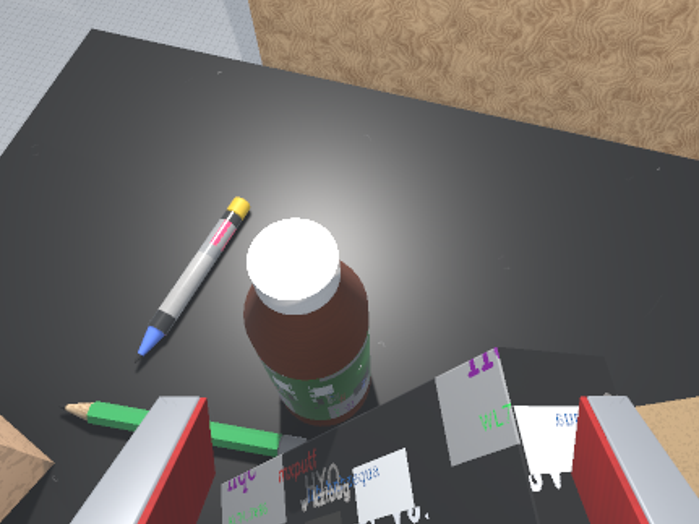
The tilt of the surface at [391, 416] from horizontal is 55°.
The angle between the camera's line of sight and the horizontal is 64°.
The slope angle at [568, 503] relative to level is 35°.
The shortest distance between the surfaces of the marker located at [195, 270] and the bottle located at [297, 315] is 6cm.
